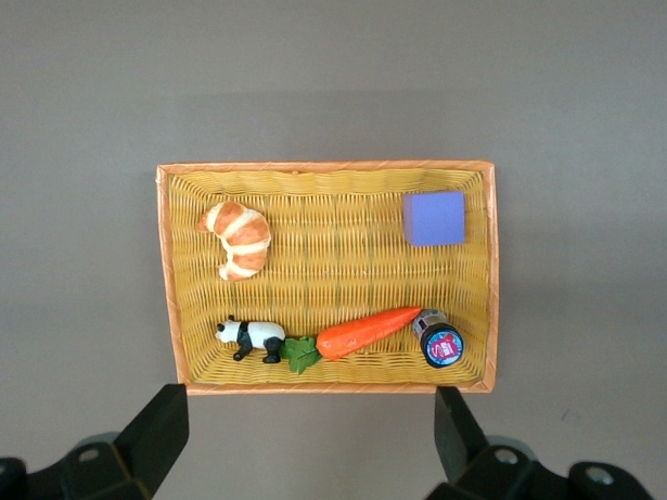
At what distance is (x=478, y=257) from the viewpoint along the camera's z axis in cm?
51.3

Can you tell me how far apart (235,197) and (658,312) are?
59.6cm

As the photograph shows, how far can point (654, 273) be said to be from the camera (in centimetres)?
56.2

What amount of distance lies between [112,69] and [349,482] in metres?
0.647

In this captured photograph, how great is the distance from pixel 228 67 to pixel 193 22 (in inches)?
2.74

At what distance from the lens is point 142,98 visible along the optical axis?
539mm

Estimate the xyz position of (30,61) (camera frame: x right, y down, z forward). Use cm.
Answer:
(-38.4, -24.0, 53.4)

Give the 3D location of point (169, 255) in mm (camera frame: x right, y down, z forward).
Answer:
(-196, 7, 503)

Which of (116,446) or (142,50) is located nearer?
(116,446)

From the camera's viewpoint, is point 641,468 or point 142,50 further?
point 641,468

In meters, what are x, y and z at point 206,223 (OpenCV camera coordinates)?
(-0.157, -0.032, 0.521)

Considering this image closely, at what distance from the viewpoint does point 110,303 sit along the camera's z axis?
0.573 meters

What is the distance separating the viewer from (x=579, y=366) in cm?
58.0

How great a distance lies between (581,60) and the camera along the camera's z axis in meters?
0.528

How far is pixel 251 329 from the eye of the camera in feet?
1.783

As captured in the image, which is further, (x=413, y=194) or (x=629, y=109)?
(x=629, y=109)

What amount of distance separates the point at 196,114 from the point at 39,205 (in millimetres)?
244

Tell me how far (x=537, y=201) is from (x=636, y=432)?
36.7cm

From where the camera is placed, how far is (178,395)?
5.60 inches

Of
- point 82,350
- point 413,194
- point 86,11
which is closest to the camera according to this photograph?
point 413,194

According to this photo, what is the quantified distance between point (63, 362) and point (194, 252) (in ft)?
0.840

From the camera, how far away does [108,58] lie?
21.00 inches

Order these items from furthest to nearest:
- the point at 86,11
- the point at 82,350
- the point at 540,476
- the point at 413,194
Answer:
the point at 82,350, the point at 86,11, the point at 413,194, the point at 540,476
